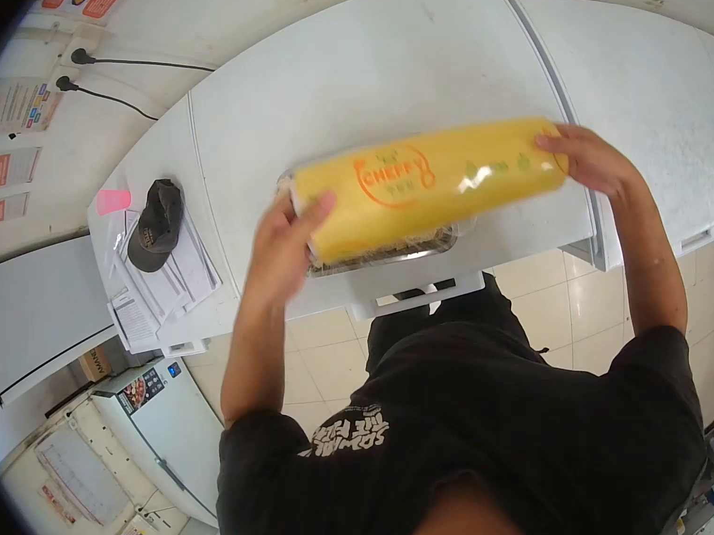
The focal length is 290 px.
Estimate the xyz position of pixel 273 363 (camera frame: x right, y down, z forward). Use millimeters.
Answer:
(-104, 116, 330)

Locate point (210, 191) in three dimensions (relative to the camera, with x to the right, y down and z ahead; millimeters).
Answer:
(-364, -184, 630)

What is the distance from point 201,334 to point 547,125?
0.937 m

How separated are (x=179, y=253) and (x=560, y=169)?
84.9cm

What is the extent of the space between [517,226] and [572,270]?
3.655 ft

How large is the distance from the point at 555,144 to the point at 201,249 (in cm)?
75.6

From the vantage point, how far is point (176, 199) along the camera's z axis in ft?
2.062

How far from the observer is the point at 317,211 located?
0.244 metres

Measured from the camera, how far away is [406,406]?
1.173 ft

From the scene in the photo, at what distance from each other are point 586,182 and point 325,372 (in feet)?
5.816

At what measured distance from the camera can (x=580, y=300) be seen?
1.219 m

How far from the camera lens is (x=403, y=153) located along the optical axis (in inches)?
10.40

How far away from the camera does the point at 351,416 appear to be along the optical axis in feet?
0.873

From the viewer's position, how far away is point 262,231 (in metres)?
0.258

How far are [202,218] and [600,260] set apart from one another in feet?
3.129

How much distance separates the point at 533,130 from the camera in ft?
0.845

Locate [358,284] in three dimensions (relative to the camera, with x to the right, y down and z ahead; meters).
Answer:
(0.003, 0.033, 0.584)

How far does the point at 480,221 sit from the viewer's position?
490 mm
